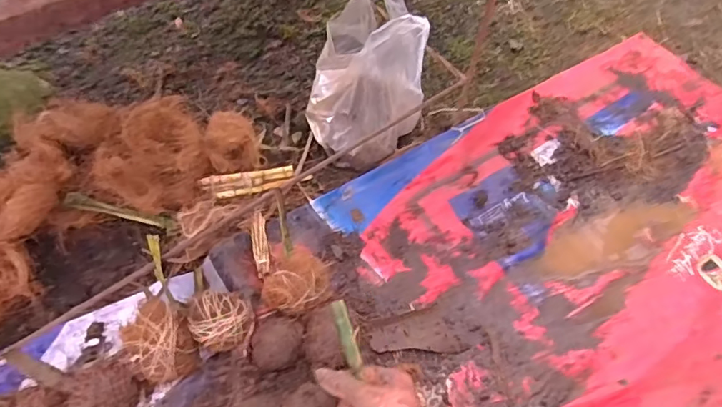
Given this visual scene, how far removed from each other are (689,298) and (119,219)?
0.852 meters

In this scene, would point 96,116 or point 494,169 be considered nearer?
point 96,116

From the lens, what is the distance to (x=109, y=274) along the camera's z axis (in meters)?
0.732

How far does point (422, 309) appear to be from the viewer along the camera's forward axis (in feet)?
2.445

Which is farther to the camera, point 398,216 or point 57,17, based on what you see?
point 398,216

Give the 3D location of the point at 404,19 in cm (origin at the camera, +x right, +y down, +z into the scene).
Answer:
(6.5, -27.5, 77.3)

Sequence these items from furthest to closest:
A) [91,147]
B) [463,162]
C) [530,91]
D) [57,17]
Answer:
[530,91], [463,162], [91,147], [57,17]

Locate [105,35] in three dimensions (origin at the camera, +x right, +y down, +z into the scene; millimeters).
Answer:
(-501, -329, 1006)

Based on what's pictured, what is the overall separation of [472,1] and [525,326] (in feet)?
2.493

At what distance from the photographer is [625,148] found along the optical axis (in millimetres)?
942

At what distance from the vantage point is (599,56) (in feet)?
3.612

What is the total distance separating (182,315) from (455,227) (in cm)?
41.8

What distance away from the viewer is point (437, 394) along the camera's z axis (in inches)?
27.21

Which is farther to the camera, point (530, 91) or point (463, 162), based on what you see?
point (530, 91)

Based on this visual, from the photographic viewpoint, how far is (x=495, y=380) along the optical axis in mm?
699

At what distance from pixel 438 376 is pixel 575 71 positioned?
2.300 feet

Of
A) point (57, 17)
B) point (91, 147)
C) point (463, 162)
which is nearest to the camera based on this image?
point (57, 17)

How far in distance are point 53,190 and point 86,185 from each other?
0.135ft

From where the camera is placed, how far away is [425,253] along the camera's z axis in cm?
80.0

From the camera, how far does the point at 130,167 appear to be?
754mm

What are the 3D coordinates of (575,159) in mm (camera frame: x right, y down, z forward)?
(383, -80, 934)

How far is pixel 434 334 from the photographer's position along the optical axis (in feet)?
2.368

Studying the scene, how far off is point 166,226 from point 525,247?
55.0 cm
